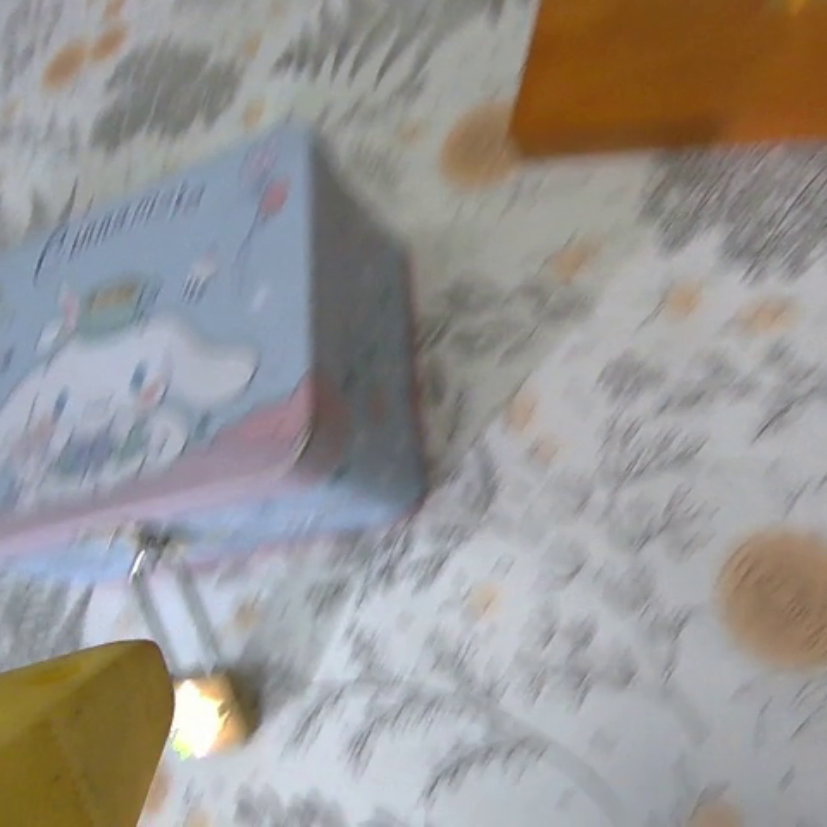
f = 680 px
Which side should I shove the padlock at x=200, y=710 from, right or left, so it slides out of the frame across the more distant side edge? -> Left.
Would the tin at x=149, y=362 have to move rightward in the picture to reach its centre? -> Yes.
